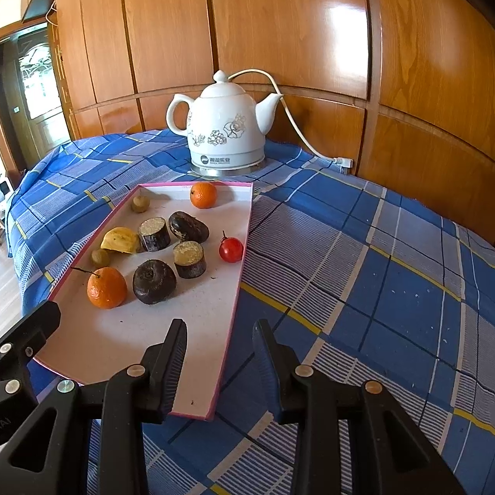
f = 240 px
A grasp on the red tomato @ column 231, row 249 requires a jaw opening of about 2.5cm.
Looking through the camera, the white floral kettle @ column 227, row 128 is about 35.1cm away.
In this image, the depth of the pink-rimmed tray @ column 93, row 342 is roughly 19.3cm.
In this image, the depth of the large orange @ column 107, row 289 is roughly 20.3cm.
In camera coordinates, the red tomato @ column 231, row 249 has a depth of 24.0cm.
